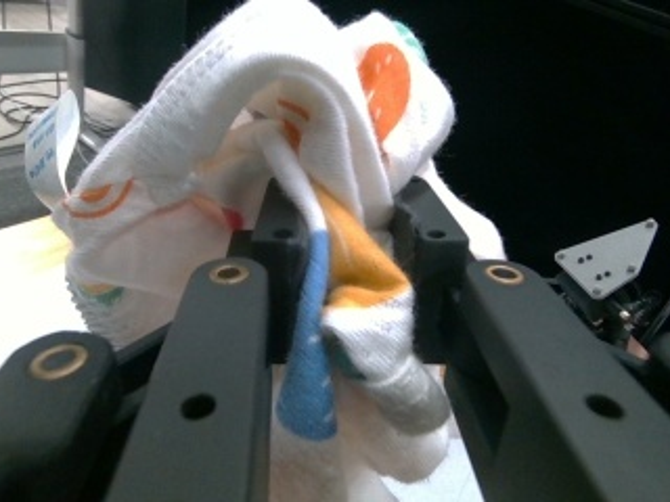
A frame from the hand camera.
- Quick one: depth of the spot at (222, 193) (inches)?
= 4.2
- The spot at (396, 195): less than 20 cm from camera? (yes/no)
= Yes.
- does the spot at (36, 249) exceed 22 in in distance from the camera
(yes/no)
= No.
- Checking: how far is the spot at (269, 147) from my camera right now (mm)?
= 98
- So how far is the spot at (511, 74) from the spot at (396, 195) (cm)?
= 93.4
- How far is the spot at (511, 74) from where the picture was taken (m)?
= 0.910
